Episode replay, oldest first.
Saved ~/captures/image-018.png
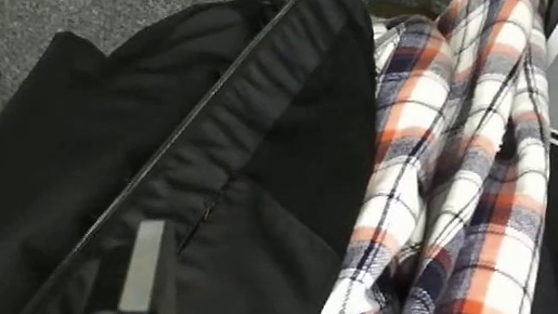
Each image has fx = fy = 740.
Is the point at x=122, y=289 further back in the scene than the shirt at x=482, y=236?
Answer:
no
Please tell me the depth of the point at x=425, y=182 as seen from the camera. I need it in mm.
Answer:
554 mm
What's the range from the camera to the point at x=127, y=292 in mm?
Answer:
125 mm
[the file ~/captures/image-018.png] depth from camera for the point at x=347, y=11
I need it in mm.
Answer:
612 mm
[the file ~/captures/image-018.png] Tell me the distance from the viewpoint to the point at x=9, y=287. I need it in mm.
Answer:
369 mm
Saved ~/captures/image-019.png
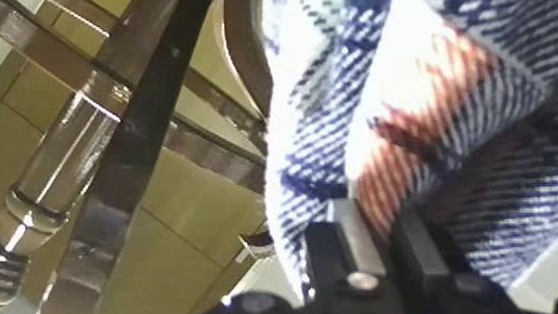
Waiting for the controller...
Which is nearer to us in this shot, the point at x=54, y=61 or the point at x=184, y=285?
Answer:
the point at x=54, y=61
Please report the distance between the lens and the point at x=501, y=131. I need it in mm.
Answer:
151 mm
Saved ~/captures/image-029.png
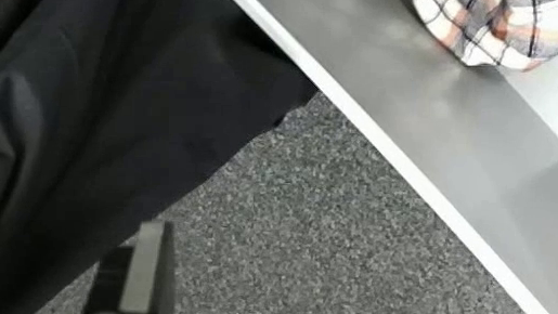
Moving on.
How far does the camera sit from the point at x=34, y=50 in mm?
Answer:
387 mm
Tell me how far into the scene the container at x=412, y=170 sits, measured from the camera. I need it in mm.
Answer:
666 mm
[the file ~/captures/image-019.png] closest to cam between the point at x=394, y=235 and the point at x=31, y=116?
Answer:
the point at x=394, y=235
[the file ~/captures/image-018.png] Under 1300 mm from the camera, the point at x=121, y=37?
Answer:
no
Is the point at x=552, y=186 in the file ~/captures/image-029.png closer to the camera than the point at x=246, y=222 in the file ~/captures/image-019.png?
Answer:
yes
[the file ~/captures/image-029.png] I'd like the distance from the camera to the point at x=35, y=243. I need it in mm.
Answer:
397 mm
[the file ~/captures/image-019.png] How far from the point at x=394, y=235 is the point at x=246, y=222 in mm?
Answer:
2295 mm
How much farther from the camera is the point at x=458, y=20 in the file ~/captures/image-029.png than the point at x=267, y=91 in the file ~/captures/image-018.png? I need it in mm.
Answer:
368 mm
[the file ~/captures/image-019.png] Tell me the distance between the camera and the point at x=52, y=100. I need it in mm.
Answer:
2390 mm
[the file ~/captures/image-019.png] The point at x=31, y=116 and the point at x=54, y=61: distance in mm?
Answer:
2174 mm
